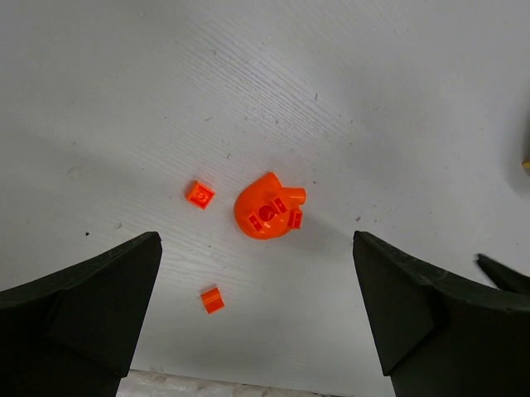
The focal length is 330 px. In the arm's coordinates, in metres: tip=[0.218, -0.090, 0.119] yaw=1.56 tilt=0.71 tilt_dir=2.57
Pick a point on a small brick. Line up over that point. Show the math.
Small brick: at (199, 194)
Going straight down, the gripper lands at: (199, 186)
Error right in the picture ≈ 0.000 m
Error up in the picture ≈ -0.007 m
Picture right, in the arm's axes = (cos(yaw), sin(yaw)) = (cos(1.56), sin(1.56)) = (0.011, 1.000)
Picture up, in the arm's axes = (-sin(yaw), cos(yaw)) = (-1.000, 0.011)
Move = error right × picture right + error up × picture up = 0.000 × (0.011, 1.000) + (-0.007) × (-1.000, 0.011) = (0.007, 0.000) m
Goal = tip + move = (0.218, -0.090) + (0.007, 0.000) = (0.225, -0.090) m
Length of the move = √(0.007² + 0.000²) = 0.007 m
Lined up before moving (within 0.02 m)? 0.007 < 0.02, so yes
